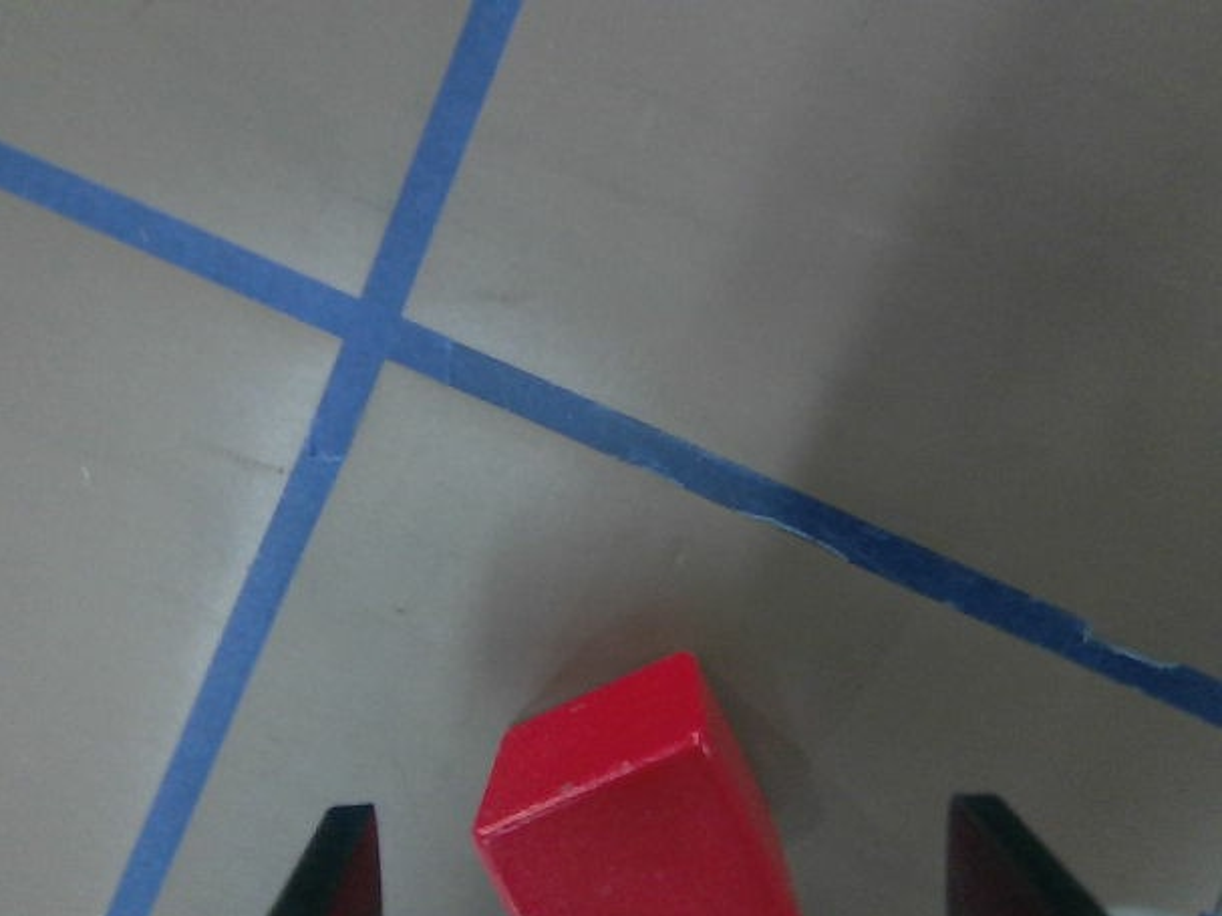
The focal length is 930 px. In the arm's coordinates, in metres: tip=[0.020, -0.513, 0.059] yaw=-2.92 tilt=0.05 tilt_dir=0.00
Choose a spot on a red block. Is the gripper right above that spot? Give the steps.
Red block: pixel (641, 838)
Going straight down, the gripper lands at: (654, 792)
Error right in the image ~ -0.002 m
Error up in the image ~ -0.009 m
Image right, in the arm's axes = (cos(yaw), sin(yaw)) = (cos(-2.92), sin(-2.92)) = (-0.976, -0.220)
Image up, in the arm's axes = (-sin(yaw), cos(yaw)) = (0.220, -0.976)
Move = error right * image right + error up * image up = -0.002 * (-0.976, -0.220) + (-0.009) * (0.220, -0.976) = (0.000, 0.009) m
Target = tip + move = (0.020, -0.513) + (0.000, 0.009) = (0.020, -0.504) m
Distance to move = sqrt(0.000**2 + 0.009**2) = 0.009 m
Lined up (within 0.02 m)? 0.009 < 0.02, so yes
